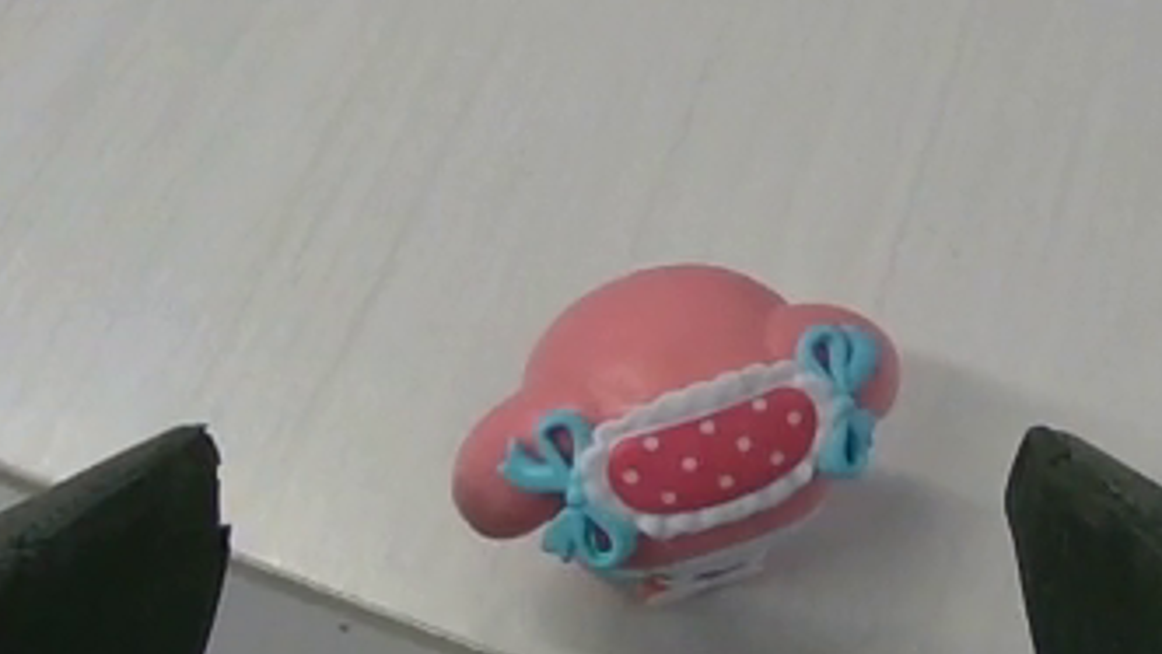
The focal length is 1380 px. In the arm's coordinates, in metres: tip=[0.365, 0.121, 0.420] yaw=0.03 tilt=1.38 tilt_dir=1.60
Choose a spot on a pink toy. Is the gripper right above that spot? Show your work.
Pink toy: at (687, 410)
Spot straight below the gripper: (617, 502)
Error right in the image ≈ 0.008 m
Error up in the image ≈ 0.010 m
Image right, in the arm's axes = (cos(yaw), sin(yaw)) = (cos(0.03), sin(0.03)) = (1.000, 0.030)
Image up, in the arm's axes = (-sin(yaw), cos(yaw)) = (-0.030, 1.000)
Move = error right × image right + error up × image up = 0.008 × (1.000, 0.030) + 0.010 × (-0.030, 1.000) = (0.008, 0.010) m
Target = tip + move = (0.365, 0.121) + (0.008, 0.010) = (0.373, 0.131) m
Distance to move = √(0.008² + 0.010²) = 0.013 m
Lined up (within 0.02 m)? 0.013 < 0.02, so yes
